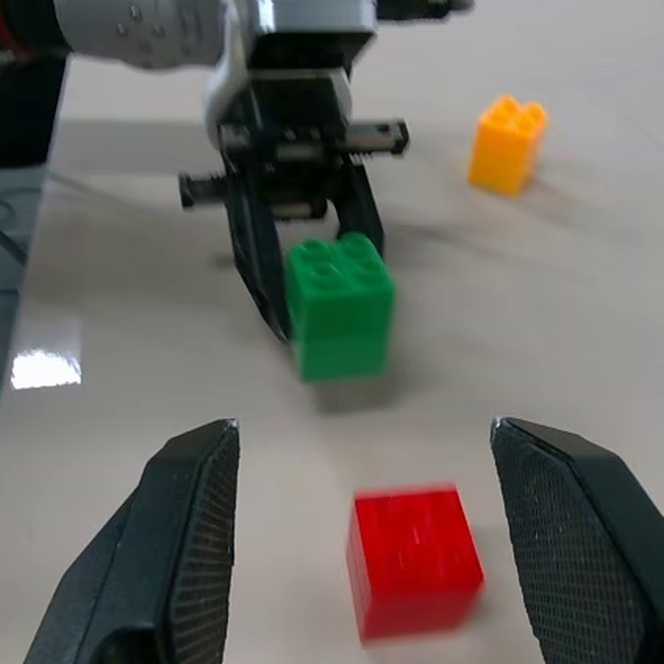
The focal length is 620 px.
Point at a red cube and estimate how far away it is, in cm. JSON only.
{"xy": [413, 561], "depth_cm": 15.8}
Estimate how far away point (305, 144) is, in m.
0.239
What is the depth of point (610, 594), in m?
0.066
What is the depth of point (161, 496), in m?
0.073
